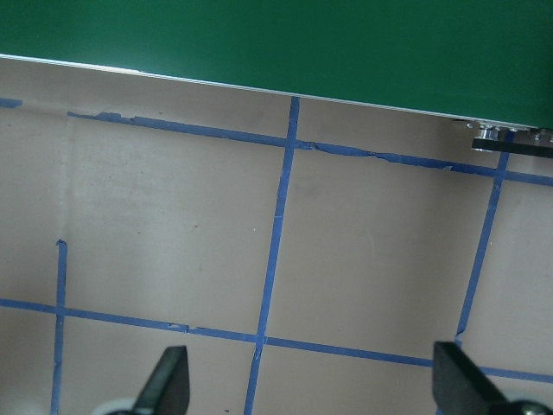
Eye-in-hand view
Work out how far the spot at (16, 235) is from the camera's viewpoint. Report lengths in cm.
Answer: I'd say 47.4 centimetres.
camera to the spot at (185, 286) distance pls
Report lengths in cm.
Answer: Roughly 48.2 centimetres from the viewpoint.
Where along the depth axis is the spot at (235, 108), counting from the camera in cm?
Answer: Its depth is about 44.3 centimetres.
Does the camera see the spot at (39, 340) at a greater distance than the spot at (490, 124)?
Answer: yes
camera distance: the spot at (297, 55) less than the spot at (260, 145)?
Answer: yes
I'd like to know the distance between the spot at (235, 108) and the spot at (490, 124). Report lengths in cm.
Answer: Around 25.8 centimetres.
